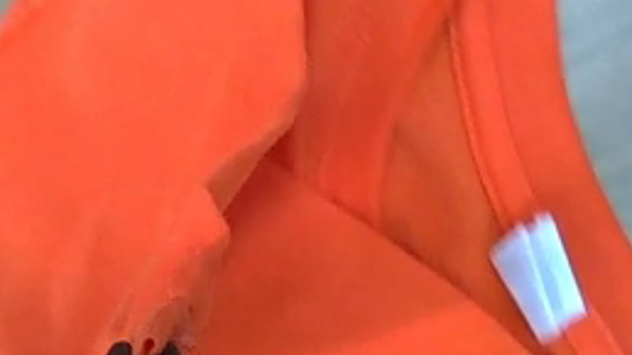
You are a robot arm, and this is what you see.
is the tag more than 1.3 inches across No
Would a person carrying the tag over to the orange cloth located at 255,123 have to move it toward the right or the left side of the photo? Left
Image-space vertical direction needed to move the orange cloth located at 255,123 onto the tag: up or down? Down
